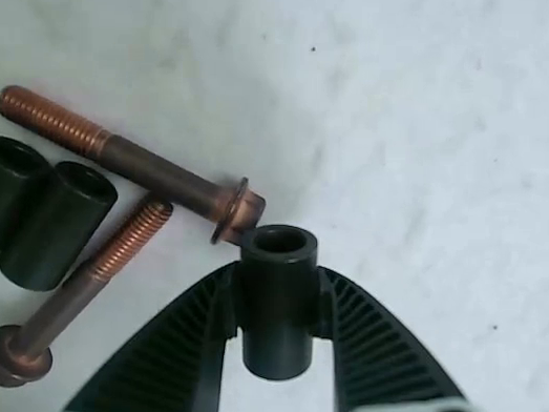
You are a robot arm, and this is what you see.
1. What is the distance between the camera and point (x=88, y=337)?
15.5cm
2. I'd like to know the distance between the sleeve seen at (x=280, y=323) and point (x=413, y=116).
6.8cm
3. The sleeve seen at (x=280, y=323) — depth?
11.7cm
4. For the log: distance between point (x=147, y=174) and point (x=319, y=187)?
4.8cm
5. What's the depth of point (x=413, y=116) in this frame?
13.3cm
